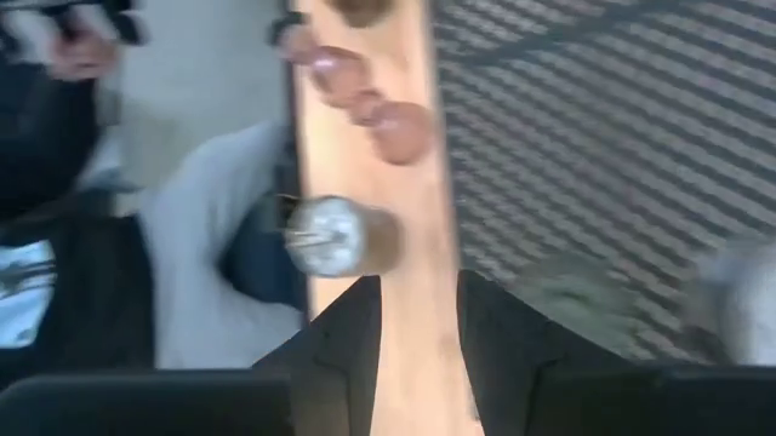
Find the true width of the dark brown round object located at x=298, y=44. 0.038 metres
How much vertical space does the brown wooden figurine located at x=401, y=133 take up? 0.091 metres
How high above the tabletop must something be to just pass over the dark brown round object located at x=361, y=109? 0.092 metres
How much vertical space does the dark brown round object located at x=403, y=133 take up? 0.070 metres
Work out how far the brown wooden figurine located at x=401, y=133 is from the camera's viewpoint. 0.397 metres
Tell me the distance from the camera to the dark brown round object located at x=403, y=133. 0.397 metres
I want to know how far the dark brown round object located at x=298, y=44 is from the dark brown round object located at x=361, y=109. 0.112 metres
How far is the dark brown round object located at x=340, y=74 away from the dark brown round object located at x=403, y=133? 0.115 metres
